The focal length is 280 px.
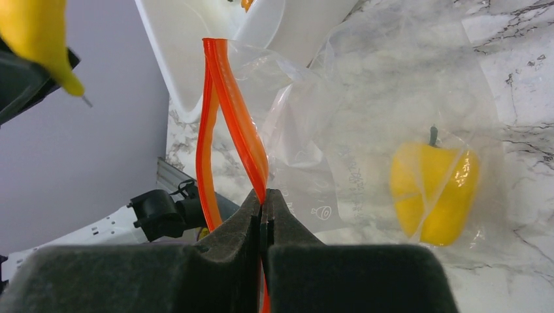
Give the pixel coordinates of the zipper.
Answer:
[228,98]

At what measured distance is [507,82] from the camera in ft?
0.790

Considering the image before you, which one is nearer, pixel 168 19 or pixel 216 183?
pixel 168 19

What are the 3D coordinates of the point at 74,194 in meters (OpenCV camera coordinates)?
(-0.498, 0.088, 0.680)

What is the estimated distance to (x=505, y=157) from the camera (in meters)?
0.245

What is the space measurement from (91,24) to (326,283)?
0.790 m

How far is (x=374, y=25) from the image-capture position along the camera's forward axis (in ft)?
1.068

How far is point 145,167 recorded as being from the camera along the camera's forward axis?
786 millimetres

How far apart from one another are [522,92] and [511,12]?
0.225 ft

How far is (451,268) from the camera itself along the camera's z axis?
27.9 cm

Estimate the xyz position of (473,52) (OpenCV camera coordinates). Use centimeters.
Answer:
(17.9, -9.8, 25.8)

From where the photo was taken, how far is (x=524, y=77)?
233mm

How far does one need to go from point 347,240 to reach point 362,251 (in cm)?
35.4

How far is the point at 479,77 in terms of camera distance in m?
0.255

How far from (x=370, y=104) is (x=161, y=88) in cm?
61.5

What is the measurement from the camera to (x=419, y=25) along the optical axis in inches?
11.44

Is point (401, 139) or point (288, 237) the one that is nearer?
point (288, 237)

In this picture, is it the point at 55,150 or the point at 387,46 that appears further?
the point at 55,150
